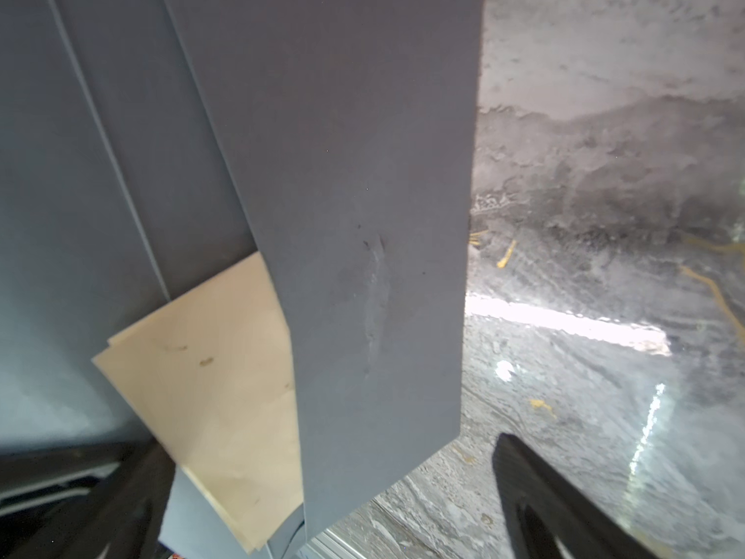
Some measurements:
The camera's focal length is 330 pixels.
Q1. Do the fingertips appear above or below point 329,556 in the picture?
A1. above

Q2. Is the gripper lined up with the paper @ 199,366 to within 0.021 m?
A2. no

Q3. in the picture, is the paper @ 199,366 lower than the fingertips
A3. no

